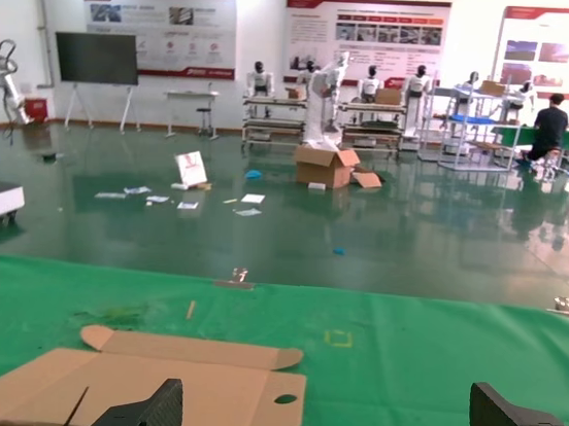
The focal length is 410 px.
The surface at [370, 72] lies at roughly 6.97 m from the camera.
Taking depth into account, the surface at [487, 128] and the surface at [370, 72] are 2.16 m apart.
The distance from the surface at [109, 312] to the surface at [367, 114] is 6.68 m.
The z-distance from the camera to the surface at [85, 72] is 6.91 m.
The real-world distance between the surface at [383, 28] and the surface at [436, 142] is approximately 2.13 m.
From the viewpoint of this photo, the surface at [383, 28] is 6.76 m away.
The surface at [367, 114] has a depth from the camera of 6.84 m.
